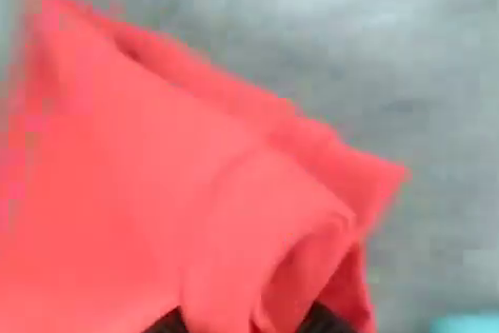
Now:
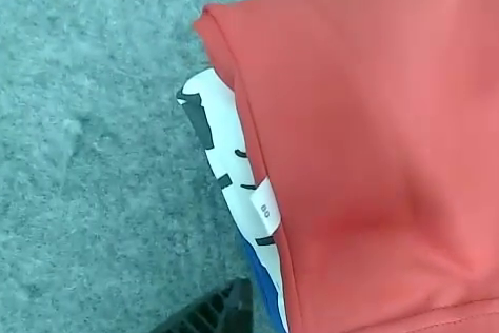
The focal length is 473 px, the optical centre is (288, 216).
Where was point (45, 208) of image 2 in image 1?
out of view
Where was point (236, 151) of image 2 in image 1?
out of view
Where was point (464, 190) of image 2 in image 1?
out of view
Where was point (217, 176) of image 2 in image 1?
out of view
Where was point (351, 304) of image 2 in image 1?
out of view
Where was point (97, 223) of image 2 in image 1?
out of view
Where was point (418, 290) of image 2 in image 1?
out of view
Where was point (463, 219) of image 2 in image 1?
out of view
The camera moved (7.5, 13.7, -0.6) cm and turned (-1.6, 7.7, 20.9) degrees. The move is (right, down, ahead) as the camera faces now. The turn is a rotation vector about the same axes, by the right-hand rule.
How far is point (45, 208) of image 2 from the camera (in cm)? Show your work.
In image 1: out of view, so can't triangulate
Depth by eye ≈ 22.2 cm
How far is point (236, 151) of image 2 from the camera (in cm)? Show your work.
In image 1: out of view, so can't triangulate
Depth by eye ≈ 19.2 cm
